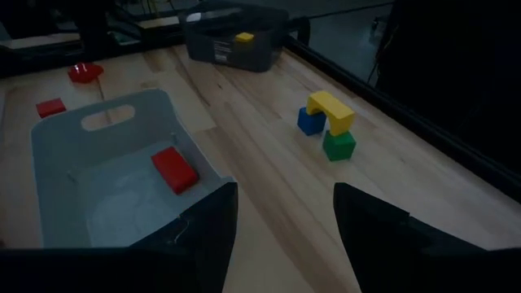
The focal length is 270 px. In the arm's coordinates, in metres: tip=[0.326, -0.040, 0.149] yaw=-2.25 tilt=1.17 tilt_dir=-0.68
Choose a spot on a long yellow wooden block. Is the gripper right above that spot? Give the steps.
Long yellow wooden block: at (322, 102)
Where the gripper would land: below the picture
Offset right in the picture ≈ 0.067 m
Offset up in the picture ≈ 0.226 m
Picture right, in the arm's axes = (cos(yaw), sin(yaw)) = (cos(-2.25), sin(-2.25)) = (-0.628, -0.778)
Picture up, in the arm's axes = (-sin(yaw), cos(yaw)) = (0.778, -0.628)
Move = offset right · picture right + offset up · picture up = 0.067 · (-0.628, -0.778) + 0.226 · (0.778, -0.628) = (0.134, -0.194) m
New position = tip + move = (0.326, -0.040) + (0.134, -0.194) = (0.460, -0.234) m
Length of the move = √(0.134² + (-0.194)²) = 0.236 m
Lined up (within 0.02 m)? 0.236 ≥ 0.02, so no
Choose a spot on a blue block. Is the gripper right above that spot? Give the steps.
Blue block: at (312, 122)
Where the gripper would land: below the picture
Offset right in the picture ≈ 0.058 m
Offset up in the picture ≈ 0.229 m
Picture right, in the arm's axes = (cos(yaw), sin(yaw)) = (cos(-2.25), sin(-2.25)) = (-0.628, -0.778)
Picture up, in the arm's axes = (-sin(yaw), cos(yaw)) = (0.778, -0.628)
Move = offset right · picture right + offset up · picture up = 0.058 · (-0.628, -0.778) + 0.229 · (0.778, -0.628) = (0.142, -0.189) m
New position = tip + move = (0.326, -0.040) + (0.142, -0.189) = (0.468, -0.229) m
Length of the move = √(0.142² + (-0.189)²) = 0.236 m
Lined up (within 0.02 m)? 0.236 ≥ 0.02, so no
